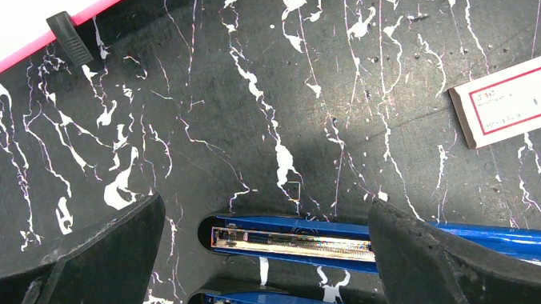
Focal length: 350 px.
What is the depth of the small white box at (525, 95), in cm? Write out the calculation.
Real span ≈ 3.8 cm
Endpoints: (515, 66), (536, 128)
Apparent span = √((536 − 515)² + (128 − 66)²) = 65 px
Depth = focal length × real span / apparent span = 350 × 3.8 / 65 = 20.5 cm
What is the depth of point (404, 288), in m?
0.109
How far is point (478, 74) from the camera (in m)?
0.209
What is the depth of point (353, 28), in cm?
22.0
